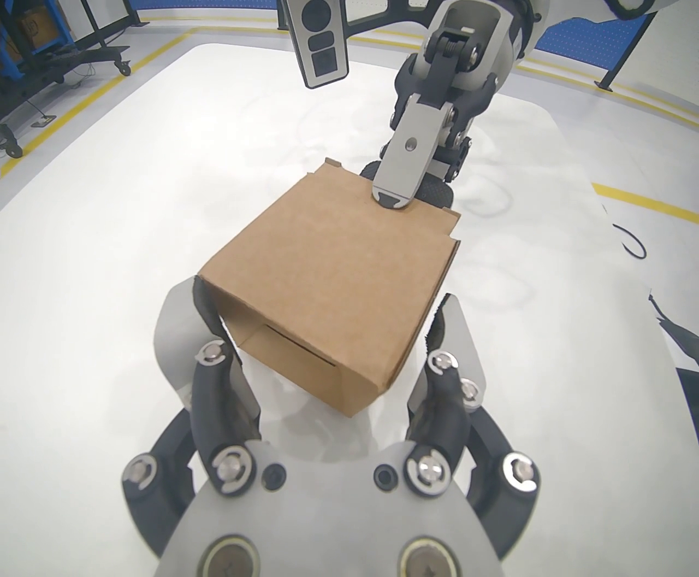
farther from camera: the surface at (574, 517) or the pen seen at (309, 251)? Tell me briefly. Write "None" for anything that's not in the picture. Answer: None
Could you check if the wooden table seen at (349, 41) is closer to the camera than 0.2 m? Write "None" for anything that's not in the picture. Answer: None
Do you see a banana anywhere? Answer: nope
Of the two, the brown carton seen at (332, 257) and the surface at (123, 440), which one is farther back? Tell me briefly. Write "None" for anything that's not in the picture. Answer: It would be the surface at (123, 440).
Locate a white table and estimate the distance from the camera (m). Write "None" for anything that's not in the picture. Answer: (109, 192), 0.224 m
